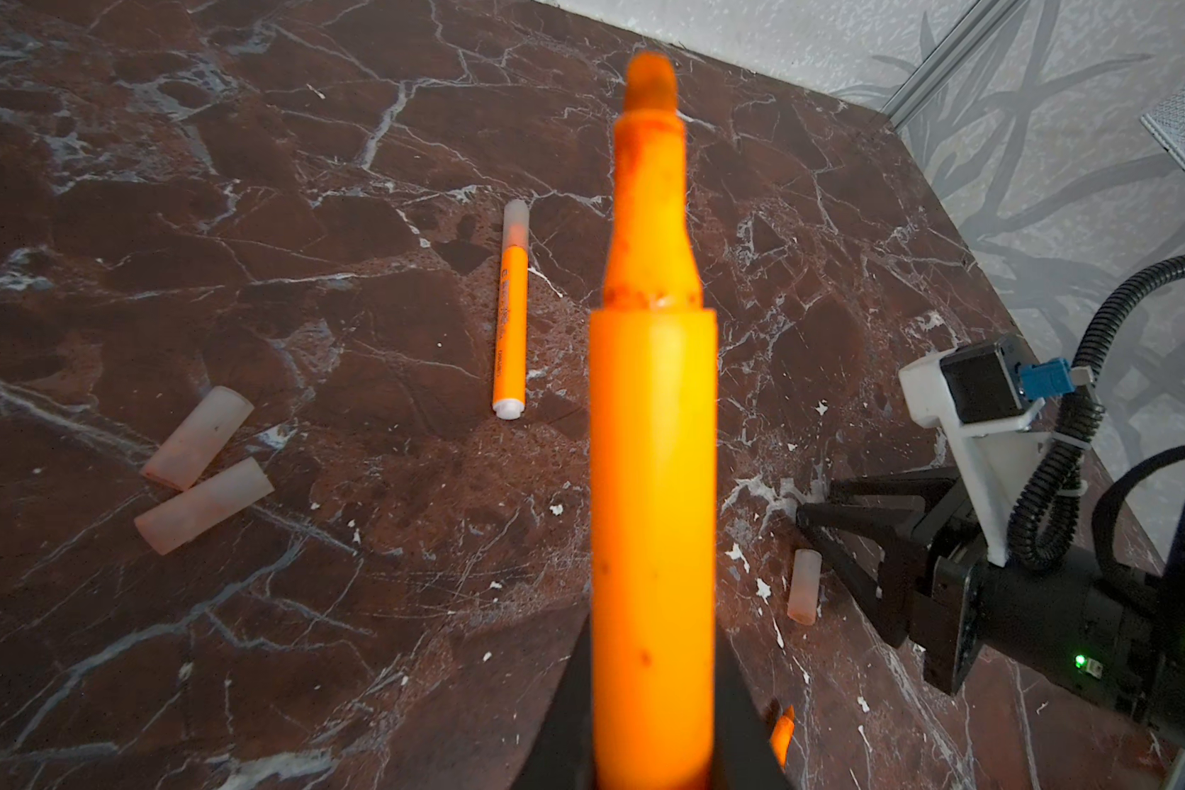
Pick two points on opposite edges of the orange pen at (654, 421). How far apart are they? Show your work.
True size ~ 1.4 cm
Opposite edges: (590, 421), (716, 421)
Size in the image = 716 - 590 = 126 px
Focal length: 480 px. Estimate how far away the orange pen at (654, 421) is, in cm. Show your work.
Depth = focal length * true size / size in the image = 480 * 1.4 / 126 = 5.3 cm
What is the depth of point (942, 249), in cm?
59.5
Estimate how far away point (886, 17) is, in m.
0.624
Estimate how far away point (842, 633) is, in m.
0.285
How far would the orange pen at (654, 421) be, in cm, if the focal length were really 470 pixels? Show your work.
Depth = focal length * true size / size in the image = 470 * 1.4 / 126 = 5.2 cm
